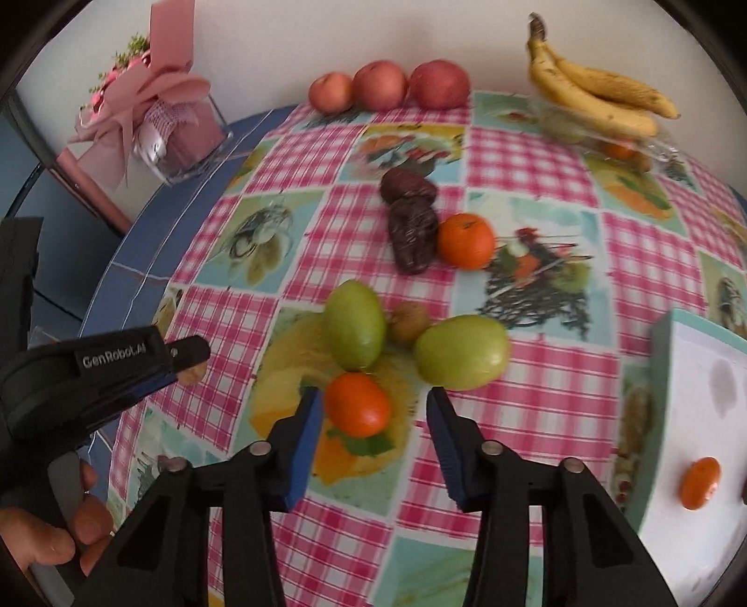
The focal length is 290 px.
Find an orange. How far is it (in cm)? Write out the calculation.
Position in the image: (356, 405)
Endpoints: (332, 381), (381, 431)
Span in pixels = √((381 - 332)² + (431 - 381)²) = 70 px
Real span ≈ 3.6 cm
Distance = focal length × real span / span in pixels = 290 × 3.6 / 70 = 14.9 cm
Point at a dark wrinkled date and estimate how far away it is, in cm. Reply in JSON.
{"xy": [413, 222], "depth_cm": 17.9}
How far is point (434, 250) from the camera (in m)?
0.18
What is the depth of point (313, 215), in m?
0.24
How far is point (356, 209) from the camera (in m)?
0.23
